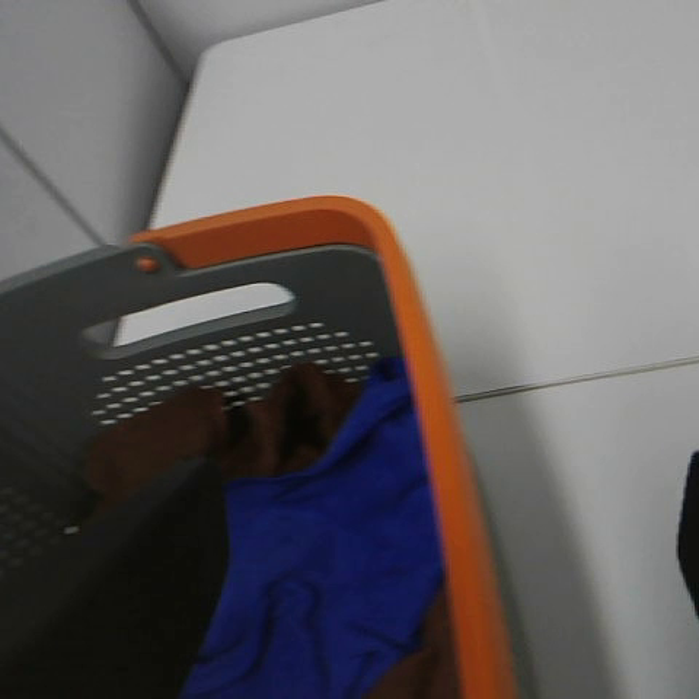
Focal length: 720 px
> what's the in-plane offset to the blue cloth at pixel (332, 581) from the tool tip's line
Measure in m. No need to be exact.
Just 0.06 m to the left and 0.19 m down.
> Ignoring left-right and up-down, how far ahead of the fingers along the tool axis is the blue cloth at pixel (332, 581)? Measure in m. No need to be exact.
Around 0.20 m forward.
